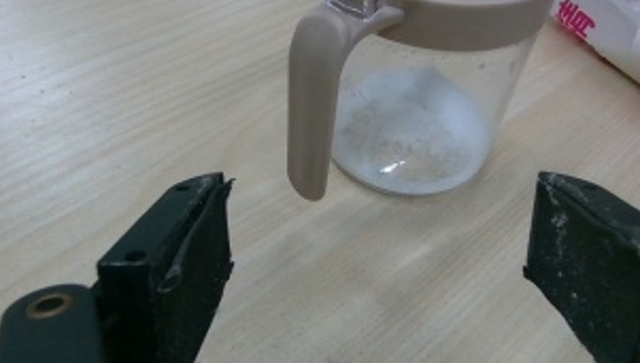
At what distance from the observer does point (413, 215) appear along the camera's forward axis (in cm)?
19.2

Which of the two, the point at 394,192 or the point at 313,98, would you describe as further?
the point at 394,192

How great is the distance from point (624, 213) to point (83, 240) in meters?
0.181

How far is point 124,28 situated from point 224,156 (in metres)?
0.127

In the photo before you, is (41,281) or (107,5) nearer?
(41,281)

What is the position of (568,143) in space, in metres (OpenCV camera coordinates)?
(0.123, -0.019, 0.221)

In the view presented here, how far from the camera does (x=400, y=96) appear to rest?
15.9cm

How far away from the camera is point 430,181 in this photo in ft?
0.635

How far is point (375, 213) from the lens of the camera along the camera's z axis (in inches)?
7.62

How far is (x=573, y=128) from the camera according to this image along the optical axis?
22.8 centimetres

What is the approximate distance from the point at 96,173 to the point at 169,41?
10.2 cm

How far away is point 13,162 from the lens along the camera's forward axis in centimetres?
21.0

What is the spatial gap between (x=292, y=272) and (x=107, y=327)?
4.46 inches

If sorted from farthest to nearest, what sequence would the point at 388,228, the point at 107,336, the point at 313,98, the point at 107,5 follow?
1. the point at 107,5
2. the point at 388,228
3. the point at 313,98
4. the point at 107,336

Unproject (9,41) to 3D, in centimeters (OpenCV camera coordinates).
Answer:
(-17.8, -8.1, 27.0)

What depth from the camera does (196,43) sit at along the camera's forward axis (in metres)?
0.270

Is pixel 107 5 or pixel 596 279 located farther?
pixel 107 5

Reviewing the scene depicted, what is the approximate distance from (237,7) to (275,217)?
0.168 meters

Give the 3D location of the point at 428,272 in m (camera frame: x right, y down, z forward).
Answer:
(0.041, 0.035, 0.175)

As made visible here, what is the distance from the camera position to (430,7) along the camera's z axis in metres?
0.128

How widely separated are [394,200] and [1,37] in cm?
24.6

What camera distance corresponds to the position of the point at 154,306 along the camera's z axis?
0.065 metres

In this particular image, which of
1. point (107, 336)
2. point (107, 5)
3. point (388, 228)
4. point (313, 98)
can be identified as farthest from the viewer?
point (107, 5)
